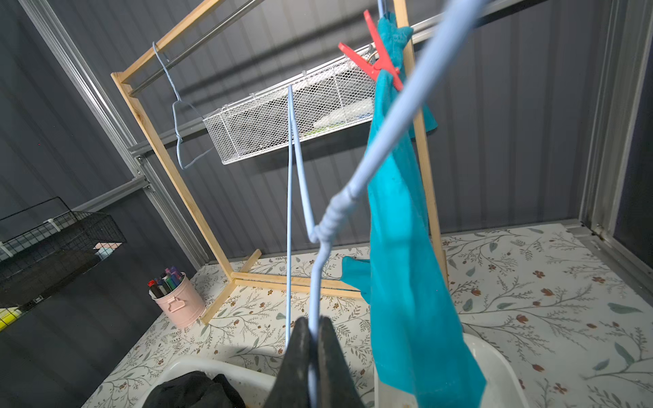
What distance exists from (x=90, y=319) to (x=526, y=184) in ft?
3.807

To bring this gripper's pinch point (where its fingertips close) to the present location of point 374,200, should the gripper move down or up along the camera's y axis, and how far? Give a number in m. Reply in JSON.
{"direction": "up", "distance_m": 0.050}

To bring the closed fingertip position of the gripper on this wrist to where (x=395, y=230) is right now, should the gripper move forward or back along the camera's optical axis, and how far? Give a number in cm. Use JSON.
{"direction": "forward", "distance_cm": 3.9}

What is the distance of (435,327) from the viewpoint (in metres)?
0.121

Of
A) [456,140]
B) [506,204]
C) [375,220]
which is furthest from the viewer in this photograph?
[506,204]

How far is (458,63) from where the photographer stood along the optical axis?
18.08 inches

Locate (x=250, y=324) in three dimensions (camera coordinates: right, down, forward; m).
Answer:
(-0.167, 0.293, 0.578)

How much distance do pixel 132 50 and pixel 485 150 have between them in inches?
36.50

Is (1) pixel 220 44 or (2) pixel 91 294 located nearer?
(1) pixel 220 44

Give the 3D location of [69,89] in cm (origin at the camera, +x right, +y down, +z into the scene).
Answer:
(-70.2, -29.2, 64.6)

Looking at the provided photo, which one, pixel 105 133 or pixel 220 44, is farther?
pixel 105 133

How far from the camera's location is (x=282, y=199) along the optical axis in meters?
0.724

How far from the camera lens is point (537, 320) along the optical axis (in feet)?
1.251

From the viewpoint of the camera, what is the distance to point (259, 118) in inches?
18.87

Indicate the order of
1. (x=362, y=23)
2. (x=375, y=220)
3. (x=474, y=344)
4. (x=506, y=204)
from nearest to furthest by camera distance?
(x=375, y=220) < (x=474, y=344) < (x=362, y=23) < (x=506, y=204)

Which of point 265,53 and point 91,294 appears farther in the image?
point 91,294

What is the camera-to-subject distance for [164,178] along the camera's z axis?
806mm

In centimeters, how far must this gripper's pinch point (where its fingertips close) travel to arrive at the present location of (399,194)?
8.2

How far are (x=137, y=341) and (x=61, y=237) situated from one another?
0.359m

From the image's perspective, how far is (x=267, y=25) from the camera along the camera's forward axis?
0.510 meters

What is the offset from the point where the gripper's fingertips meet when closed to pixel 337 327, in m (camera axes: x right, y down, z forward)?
(0.044, 0.205, 0.396)

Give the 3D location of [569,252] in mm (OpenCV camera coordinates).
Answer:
(508, 99, 458)

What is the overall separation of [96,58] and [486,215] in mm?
1149

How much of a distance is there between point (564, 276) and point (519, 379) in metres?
0.222

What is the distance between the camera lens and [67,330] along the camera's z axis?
0.579 m

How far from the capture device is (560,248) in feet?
1.547

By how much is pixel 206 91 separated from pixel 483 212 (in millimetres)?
787
